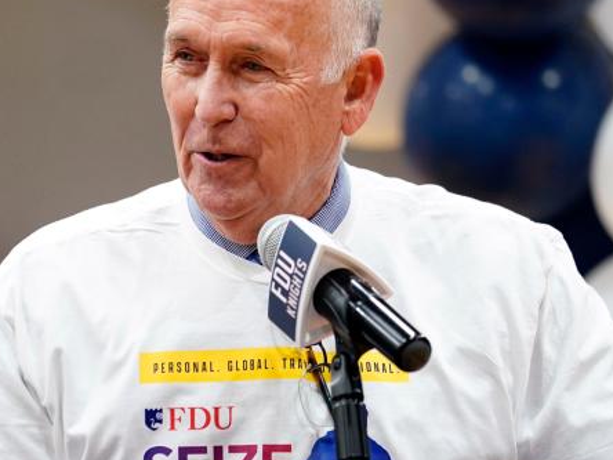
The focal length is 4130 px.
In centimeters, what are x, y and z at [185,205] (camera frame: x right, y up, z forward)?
(-13, 3, 450)

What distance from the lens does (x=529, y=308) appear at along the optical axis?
14.6 ft

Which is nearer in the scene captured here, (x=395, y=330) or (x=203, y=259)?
(x=395, y=330)

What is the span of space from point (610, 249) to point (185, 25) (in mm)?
3210

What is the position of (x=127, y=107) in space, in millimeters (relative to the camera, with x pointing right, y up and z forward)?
(-469, 322, 10823)

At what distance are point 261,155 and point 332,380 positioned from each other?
2.97 feet

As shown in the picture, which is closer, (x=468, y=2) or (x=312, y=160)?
(x=312, y=160)

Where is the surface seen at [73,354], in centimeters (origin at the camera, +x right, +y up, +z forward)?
(-24, -13, 430)

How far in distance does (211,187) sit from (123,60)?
6.64 metres

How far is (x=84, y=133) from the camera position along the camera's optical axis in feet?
35.4

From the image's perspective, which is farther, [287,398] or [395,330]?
[287,398]

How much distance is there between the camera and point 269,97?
423cm

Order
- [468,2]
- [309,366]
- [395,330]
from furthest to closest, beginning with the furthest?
[468,2] > [309,366] > [395,330]

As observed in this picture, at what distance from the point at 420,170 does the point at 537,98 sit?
304mm

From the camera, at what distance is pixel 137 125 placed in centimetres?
1081

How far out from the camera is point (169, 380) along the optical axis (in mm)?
4259

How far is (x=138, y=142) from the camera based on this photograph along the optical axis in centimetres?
1079

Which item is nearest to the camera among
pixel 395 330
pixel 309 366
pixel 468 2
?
pixel 395 330

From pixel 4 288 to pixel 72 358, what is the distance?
0.53 ft

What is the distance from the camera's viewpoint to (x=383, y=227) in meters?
4.52

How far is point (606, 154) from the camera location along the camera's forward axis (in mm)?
6610

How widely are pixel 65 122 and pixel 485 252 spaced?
6352 mm

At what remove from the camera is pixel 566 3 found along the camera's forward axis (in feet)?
21.4
